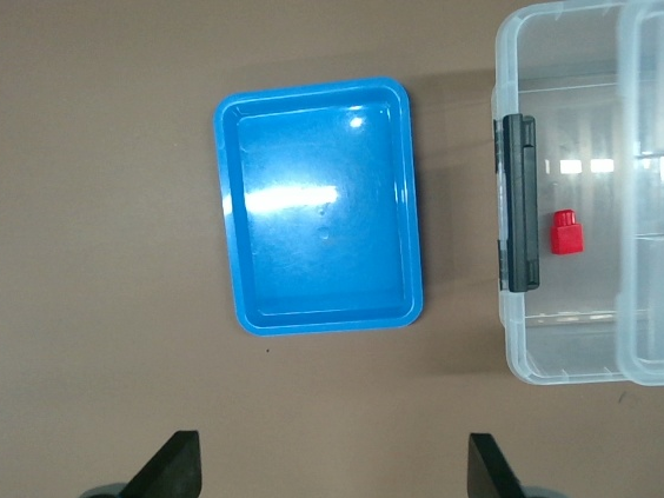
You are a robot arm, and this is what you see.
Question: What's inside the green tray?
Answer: The tray is blue, not green, and it's empty.

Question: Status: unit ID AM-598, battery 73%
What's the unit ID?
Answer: The unit ID is AM-598.

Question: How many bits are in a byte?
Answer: Eight bits.

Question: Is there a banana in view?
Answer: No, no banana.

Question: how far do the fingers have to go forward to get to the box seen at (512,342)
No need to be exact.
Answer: About 32 cm.

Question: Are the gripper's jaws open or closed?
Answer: Open, spread apart.

